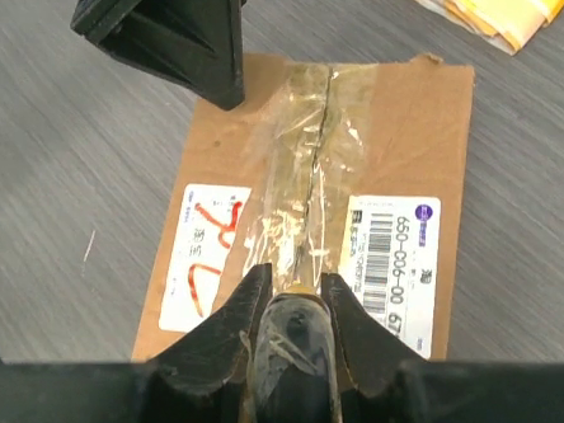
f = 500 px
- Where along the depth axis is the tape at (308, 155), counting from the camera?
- 25.4 cm
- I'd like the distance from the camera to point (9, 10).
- 47.2 cm
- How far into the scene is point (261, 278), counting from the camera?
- 13.3 cm
